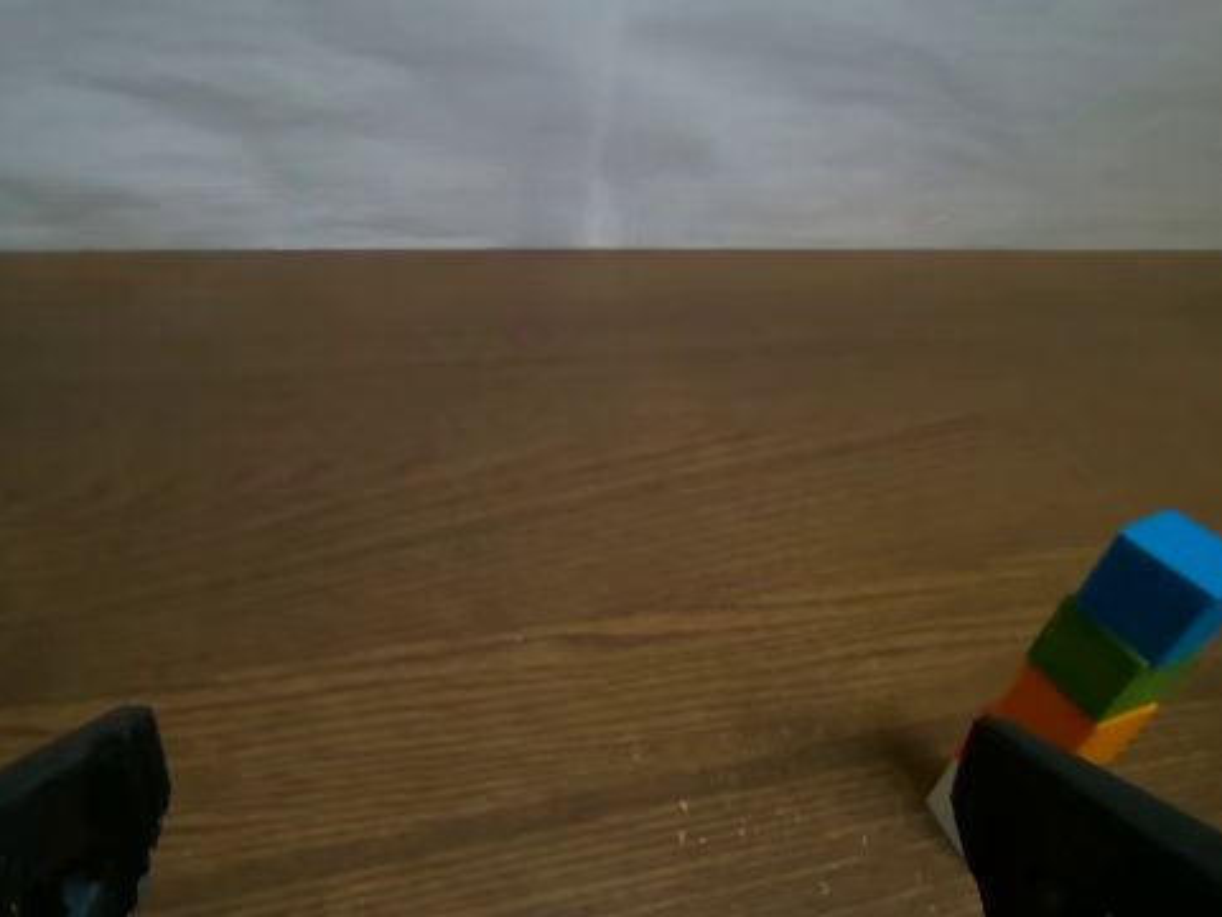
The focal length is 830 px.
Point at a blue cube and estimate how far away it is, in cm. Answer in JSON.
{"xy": [1169, 584], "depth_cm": 21.1}
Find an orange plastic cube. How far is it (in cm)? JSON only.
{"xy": [1034, 704], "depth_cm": 25.5}
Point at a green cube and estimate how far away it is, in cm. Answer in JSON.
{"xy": [1090, 663], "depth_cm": 23.5}
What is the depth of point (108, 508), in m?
0.36
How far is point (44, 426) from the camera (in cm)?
40.3
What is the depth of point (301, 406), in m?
0.44
